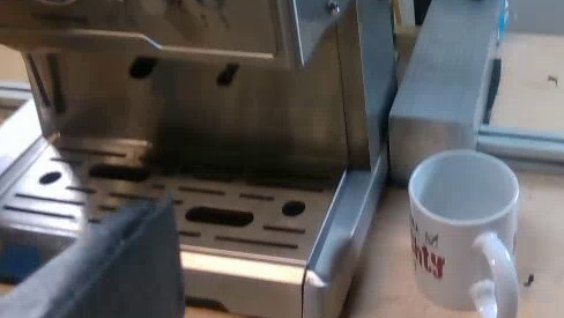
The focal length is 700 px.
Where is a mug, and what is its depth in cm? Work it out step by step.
Location: (464, 192)
Opposite edges: (461, 308), (464, 151)
Apparent size = √((464 - 461)² + (308 - 151)²) = 157 px
Physical size ≈ 11.8 cm
Distance from the camera = focal length × physical size / apparent size = 700 × 11.8 / 157 = 52.6 cm
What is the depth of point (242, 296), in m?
0.53
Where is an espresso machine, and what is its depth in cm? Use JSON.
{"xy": [197, 1], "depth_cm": 41.6}
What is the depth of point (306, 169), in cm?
60.6
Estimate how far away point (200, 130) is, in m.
0.63
